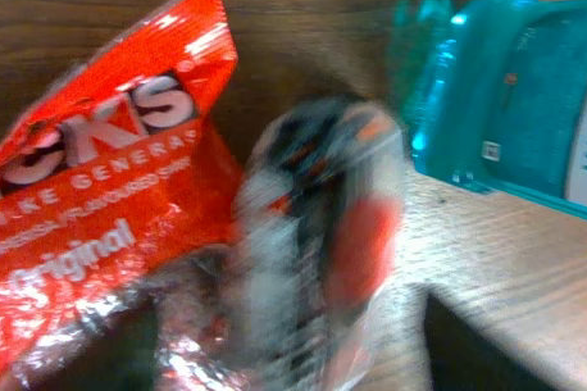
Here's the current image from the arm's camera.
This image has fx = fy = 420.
Input: how far are the fingertips from the blue bottle located at (550,87), in inches?
Output: 4.1in
Input: Determine the lateral and vertical displacement of the end effector required to align it with the glossy foil snack pouch located at (28,239) in the tool frame. In inches, please.
Output: Left 2.6in / up 0.4in
Input: Along the tool's pointing axis, how far past the tip is the glossy foil snack pouch located at (28,239), in inches?
Output: 0.5in
